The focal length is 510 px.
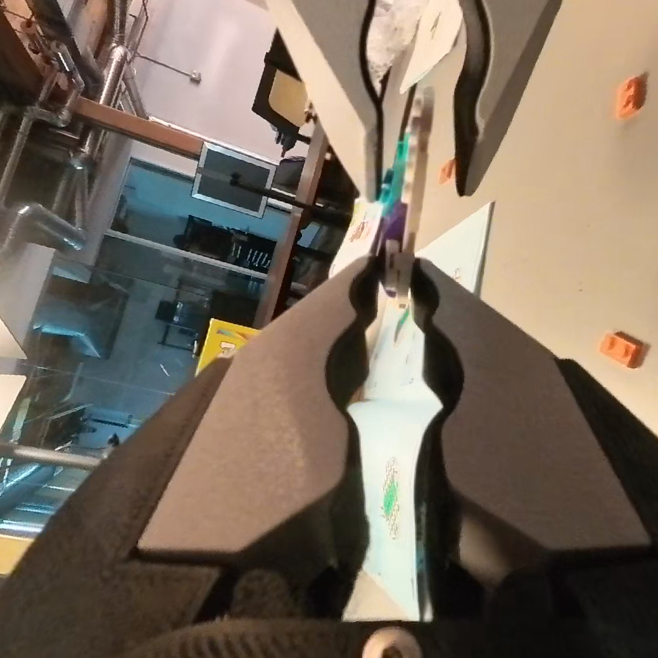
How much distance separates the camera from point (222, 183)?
225.6cm

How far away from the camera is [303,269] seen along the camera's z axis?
4.16 meters

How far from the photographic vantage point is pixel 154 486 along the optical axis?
0.251 ft

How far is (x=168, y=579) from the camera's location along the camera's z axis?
0.214 ft

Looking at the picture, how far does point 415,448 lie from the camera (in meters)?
0.28

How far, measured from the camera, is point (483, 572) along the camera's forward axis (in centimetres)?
7.3

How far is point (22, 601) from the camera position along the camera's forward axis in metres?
0.07

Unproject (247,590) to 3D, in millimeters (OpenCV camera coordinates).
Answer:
(-8, 30, 62)

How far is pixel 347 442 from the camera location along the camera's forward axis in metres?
0.08

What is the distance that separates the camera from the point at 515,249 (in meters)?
0.26
